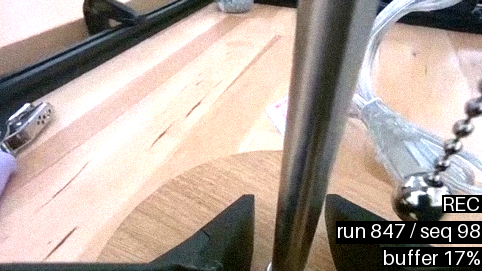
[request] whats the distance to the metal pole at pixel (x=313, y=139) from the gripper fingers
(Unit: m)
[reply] Something like 0.057 meters.
